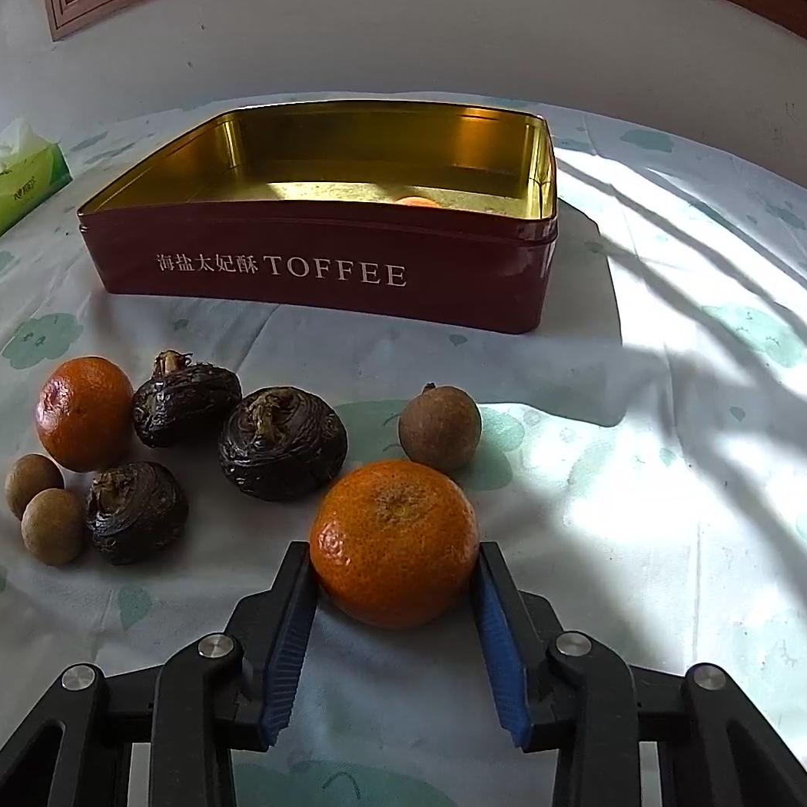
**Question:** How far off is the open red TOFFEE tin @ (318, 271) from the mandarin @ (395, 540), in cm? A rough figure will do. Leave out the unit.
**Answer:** 13

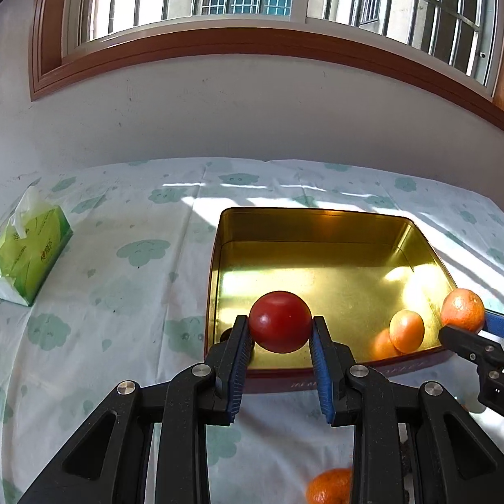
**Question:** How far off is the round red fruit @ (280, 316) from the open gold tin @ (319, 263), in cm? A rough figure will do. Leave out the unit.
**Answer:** 19

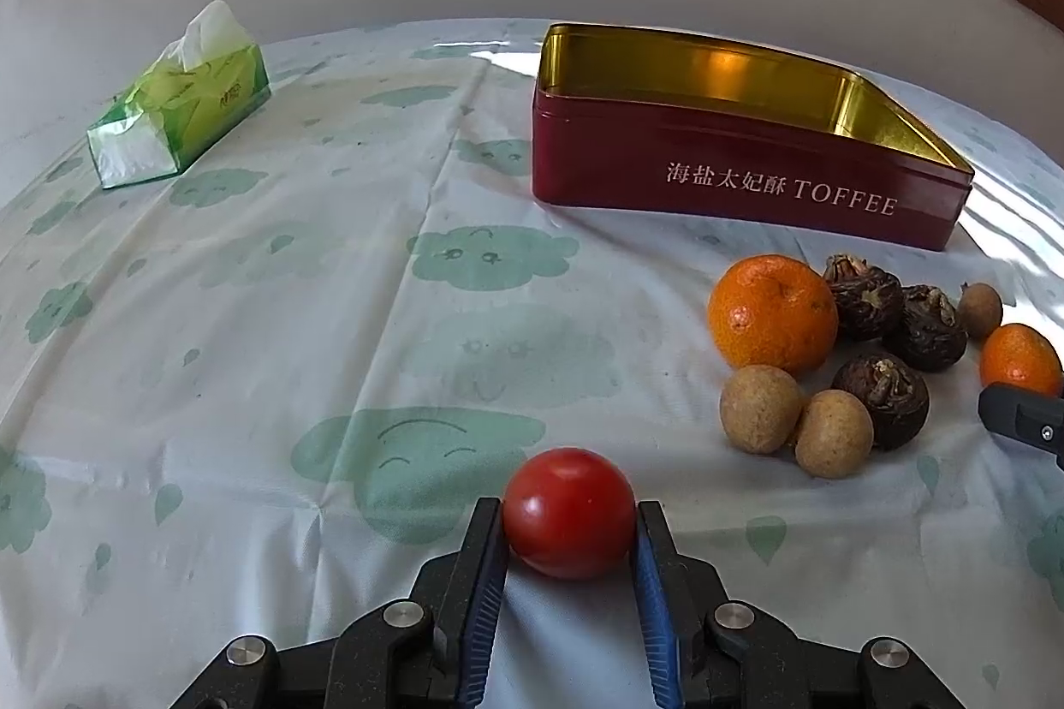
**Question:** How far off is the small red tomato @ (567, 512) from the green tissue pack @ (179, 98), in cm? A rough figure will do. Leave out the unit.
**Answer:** 36

